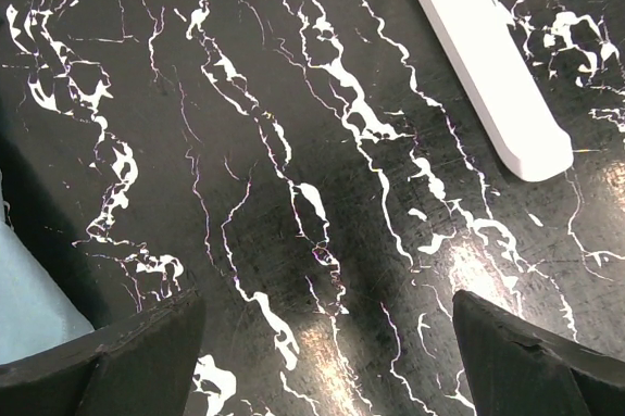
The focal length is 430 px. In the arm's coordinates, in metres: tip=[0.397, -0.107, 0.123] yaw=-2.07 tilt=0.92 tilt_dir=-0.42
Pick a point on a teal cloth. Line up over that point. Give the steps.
Teal cloth: pixel (33, 318)
Going straight down, the gripper lands at: (350, 287)
Offset right in the picture ≈ -0.188 m
Offset up in the picture ≈ -0.021 m
Picture right, in the arm's axes = (cos(yaw), sin(yaw)) = (cos(-2.07), sin(-2.07)) = (-0.479, -0.878)
Picture up, in the arm's axes = (-sin(yaw), cos(yaw)) = (0.878, -0.479)
Move = offset right × picture right + offset up × picture up = -0.188 × (-0.479, -0.878) + (-0.021) × (0.878, -0.479) = (0.072, 0.175) m
New position = tip + move = (0.397, -0.107) + (0.072, 0.175) = (0.469, 0.068) m
Distance to move = √(0.072² + 0.175²) = 0.189 m
Lined up before moving (within 0.02 m)? 0.189 ≥ 0.02, so no
